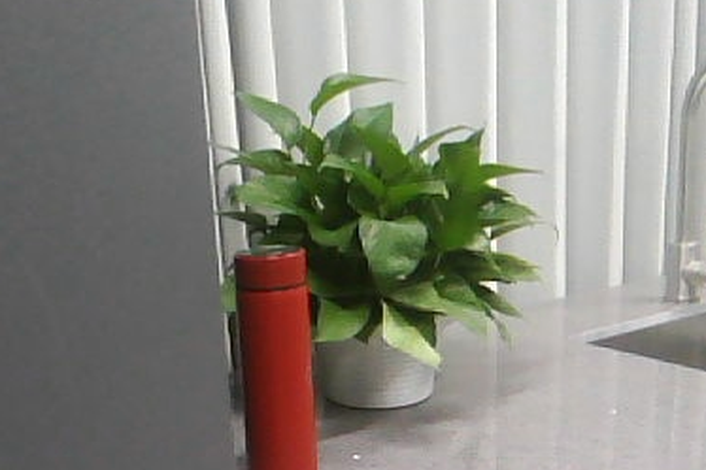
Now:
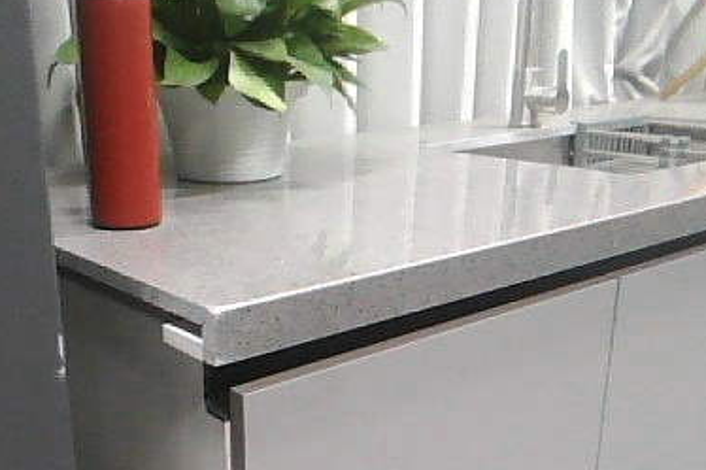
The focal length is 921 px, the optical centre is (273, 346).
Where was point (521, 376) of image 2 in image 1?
out of view
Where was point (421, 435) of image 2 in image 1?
out of view
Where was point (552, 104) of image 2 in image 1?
out of view
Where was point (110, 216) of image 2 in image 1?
out of view
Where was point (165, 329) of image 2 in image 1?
out of view
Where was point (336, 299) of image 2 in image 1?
out of view
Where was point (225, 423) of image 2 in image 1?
out of view
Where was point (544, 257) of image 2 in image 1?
out of view
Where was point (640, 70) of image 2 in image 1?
out of view
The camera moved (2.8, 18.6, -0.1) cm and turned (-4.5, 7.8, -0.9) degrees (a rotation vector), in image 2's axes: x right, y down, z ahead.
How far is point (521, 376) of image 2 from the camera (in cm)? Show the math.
Same point in image 1: out of view, so can't triangulate
Depth by eye ≈ 87.7 cm
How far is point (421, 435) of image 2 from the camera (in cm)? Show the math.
Same point in image 1: out of view, so can't triangulate
Depth by eye ≈ 80.2 cm
